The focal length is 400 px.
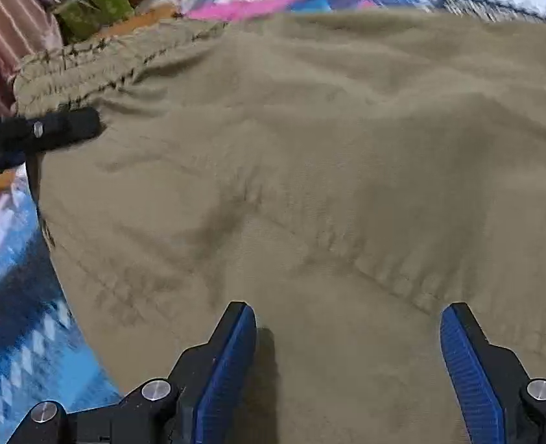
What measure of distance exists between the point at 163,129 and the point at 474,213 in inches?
6.16

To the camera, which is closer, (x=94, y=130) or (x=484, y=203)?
(x=484, y=203)

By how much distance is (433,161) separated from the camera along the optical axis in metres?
0.146

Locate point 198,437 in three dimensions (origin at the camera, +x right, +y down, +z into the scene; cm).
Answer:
(-1.6, 4.0, 6.7)

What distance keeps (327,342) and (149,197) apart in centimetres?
10.0

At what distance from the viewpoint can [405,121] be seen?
0.158 meters

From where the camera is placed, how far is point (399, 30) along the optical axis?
0.717 ft

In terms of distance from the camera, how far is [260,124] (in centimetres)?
18.6

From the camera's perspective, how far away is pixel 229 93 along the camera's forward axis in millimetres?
211

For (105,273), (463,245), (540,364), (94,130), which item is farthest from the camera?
(94,130)

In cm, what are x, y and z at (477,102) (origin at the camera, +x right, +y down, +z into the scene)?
(9.1, -5.4, 15.8)

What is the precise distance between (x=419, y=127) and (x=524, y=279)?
76 millimetres

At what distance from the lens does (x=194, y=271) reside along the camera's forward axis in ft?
0.485

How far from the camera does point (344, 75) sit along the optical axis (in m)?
0.199

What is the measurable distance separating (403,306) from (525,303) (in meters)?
0.042

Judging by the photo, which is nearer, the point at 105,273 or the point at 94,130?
the point at 105,273

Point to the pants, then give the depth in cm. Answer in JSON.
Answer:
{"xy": [390, 187], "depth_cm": 14.5}

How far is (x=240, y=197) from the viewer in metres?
0.163
